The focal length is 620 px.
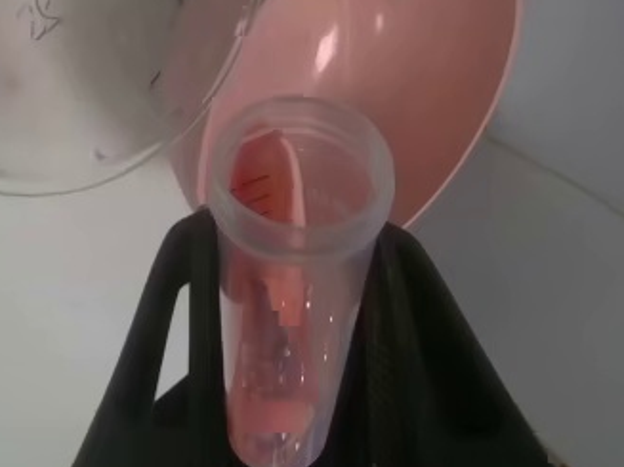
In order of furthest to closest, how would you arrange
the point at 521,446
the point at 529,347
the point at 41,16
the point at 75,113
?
the point at 529,347
the point at 75,113
the point at 41,16
the point at 521,446

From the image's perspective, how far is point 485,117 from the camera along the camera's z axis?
28.1 cm

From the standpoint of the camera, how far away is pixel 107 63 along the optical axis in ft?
0.75

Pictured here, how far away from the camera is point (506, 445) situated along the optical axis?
8.0cm

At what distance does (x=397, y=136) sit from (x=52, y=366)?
0.670 ft

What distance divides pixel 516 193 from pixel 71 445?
340 mm

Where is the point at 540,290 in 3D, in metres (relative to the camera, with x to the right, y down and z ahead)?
(0.162, 0.042, 0.465)

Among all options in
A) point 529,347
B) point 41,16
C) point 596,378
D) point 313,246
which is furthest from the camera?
point 529,347

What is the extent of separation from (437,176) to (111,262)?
15.7cm

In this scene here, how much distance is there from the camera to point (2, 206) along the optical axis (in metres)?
0.23

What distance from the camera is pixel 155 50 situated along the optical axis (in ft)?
0.78

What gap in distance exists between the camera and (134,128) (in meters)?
0.25

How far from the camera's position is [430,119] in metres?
0.29

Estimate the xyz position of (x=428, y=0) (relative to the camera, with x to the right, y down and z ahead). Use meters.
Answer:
(0.045, -0.092, 0.258)

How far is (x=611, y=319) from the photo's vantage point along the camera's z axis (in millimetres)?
431

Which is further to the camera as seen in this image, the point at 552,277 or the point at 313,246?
the point at 552,277

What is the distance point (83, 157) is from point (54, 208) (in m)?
0.03

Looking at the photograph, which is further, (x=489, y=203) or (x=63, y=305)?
(x=489, y=203)

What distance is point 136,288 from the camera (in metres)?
0.31

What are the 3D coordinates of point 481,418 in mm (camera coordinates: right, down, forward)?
(22, 25, 85)

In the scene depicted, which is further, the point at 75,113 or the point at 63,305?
the point at 63,305

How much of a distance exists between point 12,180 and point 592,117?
300mm

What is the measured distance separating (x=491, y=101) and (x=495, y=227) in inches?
8.64
